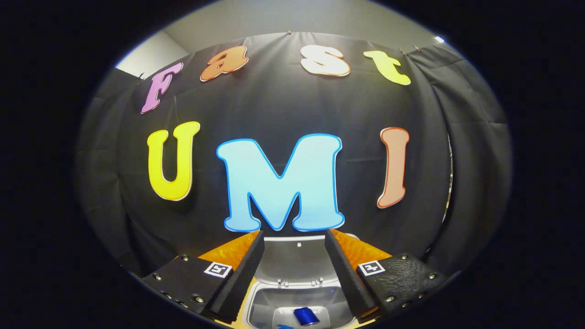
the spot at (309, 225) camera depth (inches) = 13.9
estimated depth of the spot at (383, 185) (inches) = 13.7
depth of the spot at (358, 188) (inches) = 13.7
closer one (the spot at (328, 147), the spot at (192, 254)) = spot at (328, 147)
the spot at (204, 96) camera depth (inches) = 13.0
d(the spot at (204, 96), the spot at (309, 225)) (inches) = 19.9
